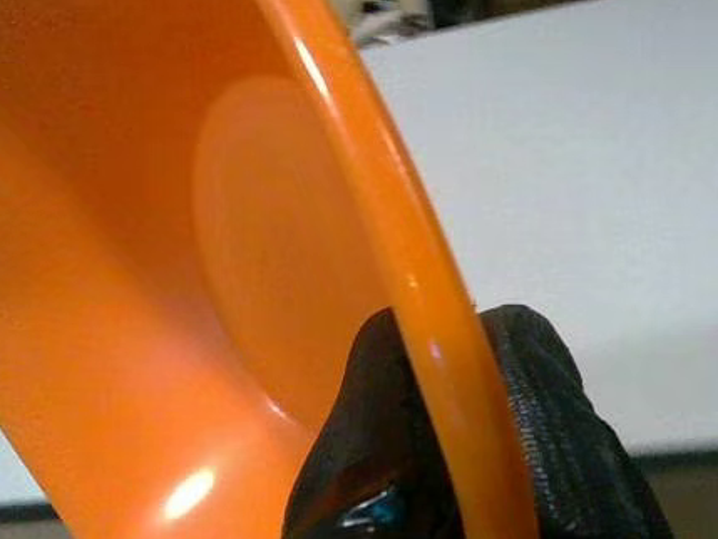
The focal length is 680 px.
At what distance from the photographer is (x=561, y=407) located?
68 mm

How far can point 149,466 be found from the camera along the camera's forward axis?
0.610ft

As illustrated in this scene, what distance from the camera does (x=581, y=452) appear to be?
0.06 meters

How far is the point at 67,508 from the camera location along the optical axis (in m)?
0.18

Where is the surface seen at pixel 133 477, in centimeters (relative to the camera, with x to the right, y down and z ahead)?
(-6.0, 5.6, 18.6)

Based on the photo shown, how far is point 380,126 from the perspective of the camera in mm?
58

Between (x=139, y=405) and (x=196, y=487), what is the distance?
1.06 inches

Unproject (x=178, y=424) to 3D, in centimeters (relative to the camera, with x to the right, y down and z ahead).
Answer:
(-4.9, 4.2, 18.7)

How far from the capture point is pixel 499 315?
80mm

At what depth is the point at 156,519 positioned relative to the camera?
18.3cm

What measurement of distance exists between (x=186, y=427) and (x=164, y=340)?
0.96 inches

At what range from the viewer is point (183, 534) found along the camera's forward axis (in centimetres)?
18.1

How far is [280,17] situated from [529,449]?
45mm

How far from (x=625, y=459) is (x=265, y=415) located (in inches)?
5.13

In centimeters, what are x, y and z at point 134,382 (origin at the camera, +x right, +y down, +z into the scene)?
(-6.0, 3.1, 18.7)

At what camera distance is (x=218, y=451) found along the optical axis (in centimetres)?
18.5

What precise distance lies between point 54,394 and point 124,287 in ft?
0.11

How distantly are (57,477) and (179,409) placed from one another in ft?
0.12
